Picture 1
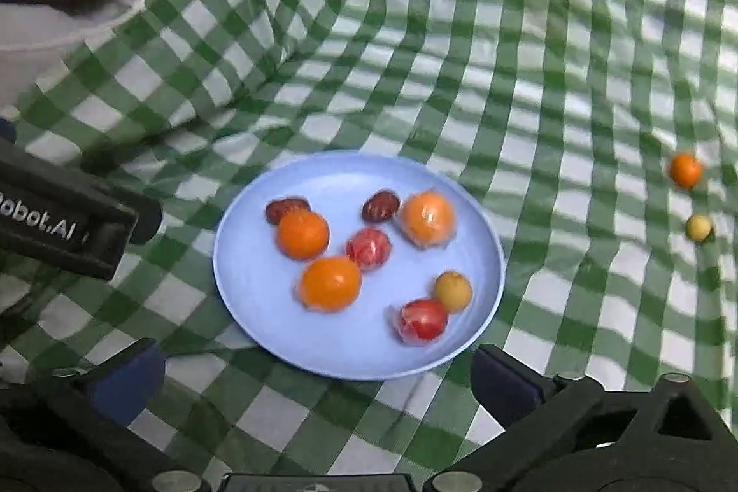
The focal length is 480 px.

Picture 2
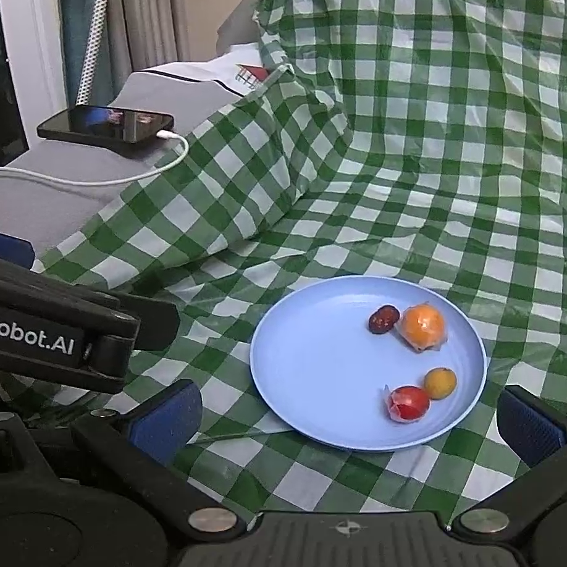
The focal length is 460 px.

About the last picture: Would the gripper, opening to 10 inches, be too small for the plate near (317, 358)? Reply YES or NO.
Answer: NO
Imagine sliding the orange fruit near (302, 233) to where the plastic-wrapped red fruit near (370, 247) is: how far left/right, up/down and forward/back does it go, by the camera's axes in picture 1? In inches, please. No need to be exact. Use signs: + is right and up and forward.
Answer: 2, 0, 0
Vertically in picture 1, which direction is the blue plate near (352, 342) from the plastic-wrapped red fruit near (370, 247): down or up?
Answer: down
